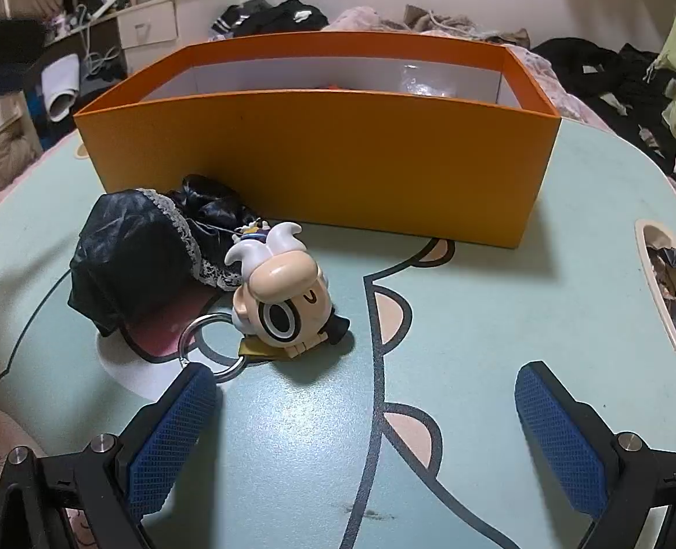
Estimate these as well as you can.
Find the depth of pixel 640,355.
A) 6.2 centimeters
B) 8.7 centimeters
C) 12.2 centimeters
C
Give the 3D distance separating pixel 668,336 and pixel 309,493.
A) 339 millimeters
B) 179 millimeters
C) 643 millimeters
B
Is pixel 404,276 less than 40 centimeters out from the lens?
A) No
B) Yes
B
